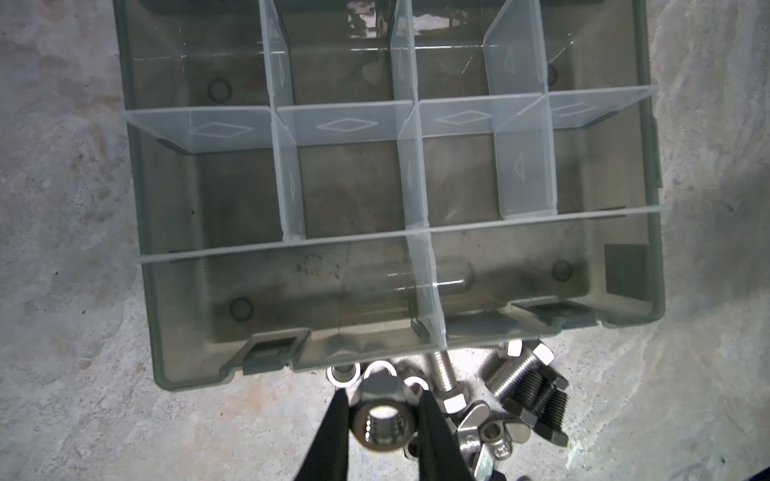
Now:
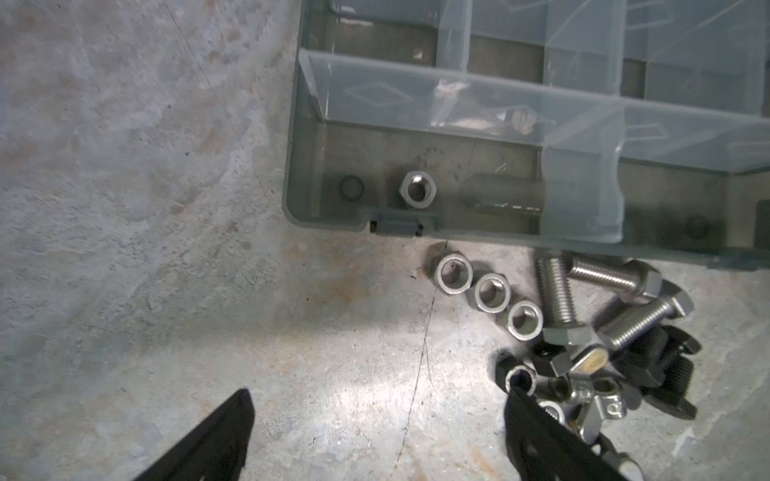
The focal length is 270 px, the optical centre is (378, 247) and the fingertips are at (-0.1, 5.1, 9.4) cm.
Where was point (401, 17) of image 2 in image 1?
[253, 146]
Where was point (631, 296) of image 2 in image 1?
[503, 353]
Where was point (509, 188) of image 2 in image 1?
[386, 275]
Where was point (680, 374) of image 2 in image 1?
[556, 407]
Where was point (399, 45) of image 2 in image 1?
[259, 169]
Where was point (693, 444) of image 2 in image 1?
[583, 455]
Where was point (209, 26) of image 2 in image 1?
[78, 190]
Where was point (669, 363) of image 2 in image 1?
[547, 398]
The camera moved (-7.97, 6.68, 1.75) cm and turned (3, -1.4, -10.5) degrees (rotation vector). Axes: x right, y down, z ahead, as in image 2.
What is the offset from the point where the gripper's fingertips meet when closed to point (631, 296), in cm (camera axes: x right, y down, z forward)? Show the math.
Match in image 1: (503, 353)
Lens distortion: small
Without the rotation = (503, 353) rotated by (-3, 1.4, 10.5) degrees = (491, 394)
Shift in x = 491 - 631 = -140 px
Pixels from centre = 491 - 378 = 113 px
Depth = (focal length × move right - pixels from centre × move ahead) / shift = (270 × (-7.97) - 113 × 1.75) / (-140) = (-2151.9 - 197.75) / (-140) = -2349.65 / (-140) = 16.8 cm
Right of the camera ≈ 15.8 cm
Down from the camera ≈ 2.8 cm
Offset = (right, down, depth) - fingertips = (15.8, 2.8, 16.8) - (-0.1, 5.1, 9.4) = (15.9, -2.3, 7.4) cm
Would the fingertips close on that exact spot? no
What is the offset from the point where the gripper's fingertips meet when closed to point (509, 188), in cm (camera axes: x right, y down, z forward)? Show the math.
Match in image 1: (386, 275)
Lens distortion: small
Without the rotation = (386, 275) rotated by (-3, 1.4, 10.5) degrees = (386, 291)
Shift in x = 386 - 509 = -123 px
Pixels from centre = 386 - 378 = 8 px
Depth = (focal length × move right - pixels from centre × move ahead) / shift = (270 × (-7.97) - 8 × 1.75) / (-123) = (-2151.9 - 14) / (-123) = -2165.9 / (-123) = 17.6 cm
Right of the camera ≈ 8.5 cm
Down from the camera ≈ -3.6 cm
Offset = (right, down, depth) - fingertips = (8.5, -3.6, 17.6) - (-0.1, 5.1, 9.4) = (8.6, -8.7, 8.2) cm
Would the fingertips close on that exact spot? no
